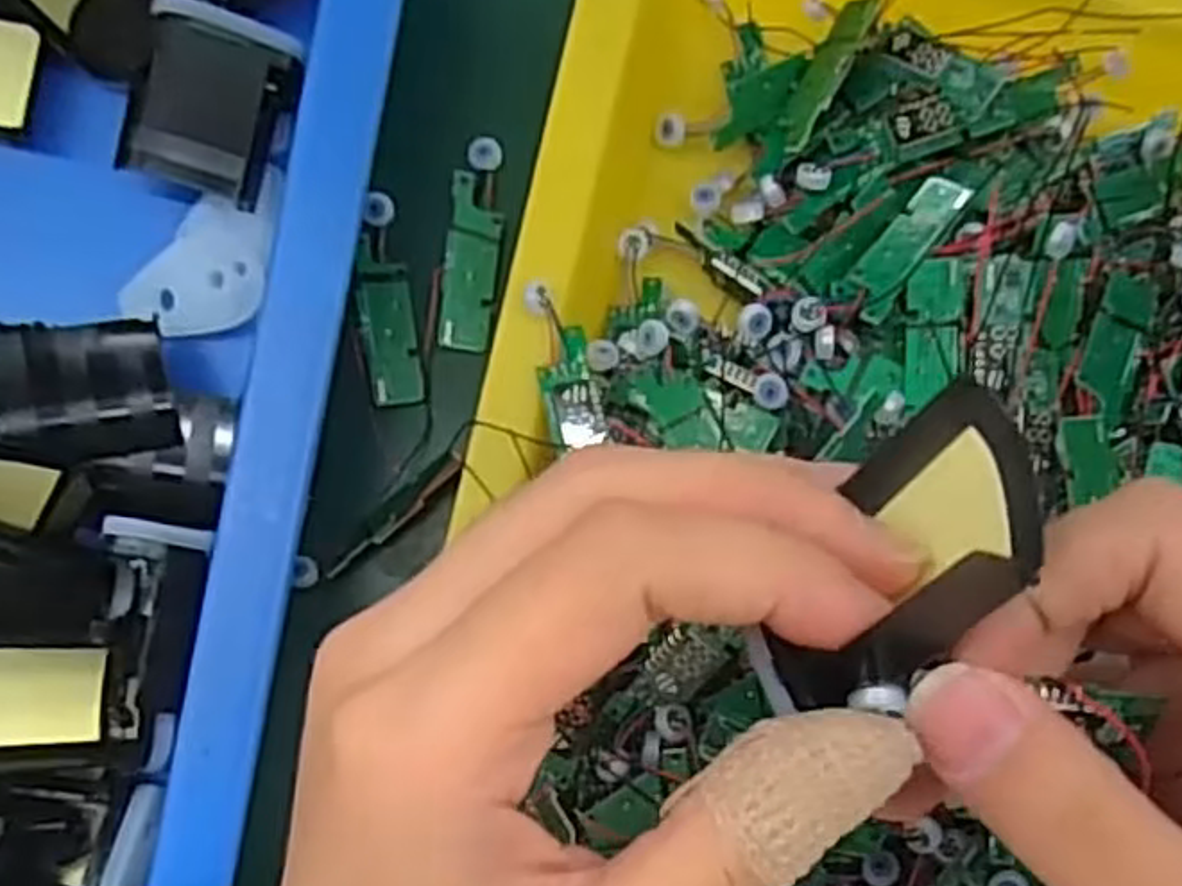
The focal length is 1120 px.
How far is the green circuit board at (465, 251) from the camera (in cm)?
28.2
